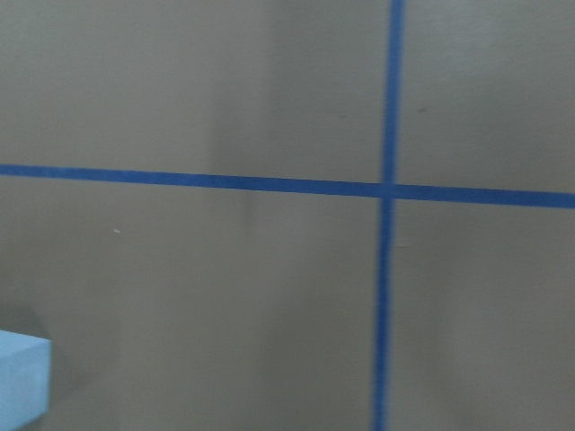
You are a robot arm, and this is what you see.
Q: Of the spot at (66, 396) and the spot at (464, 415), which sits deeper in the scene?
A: the spot at (66, 396)
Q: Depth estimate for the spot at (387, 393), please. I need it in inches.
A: 11.2 inches
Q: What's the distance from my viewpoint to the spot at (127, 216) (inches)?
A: 13.1 inches
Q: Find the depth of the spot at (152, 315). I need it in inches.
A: 12.8 inches
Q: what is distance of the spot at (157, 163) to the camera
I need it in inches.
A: 12.9 inches
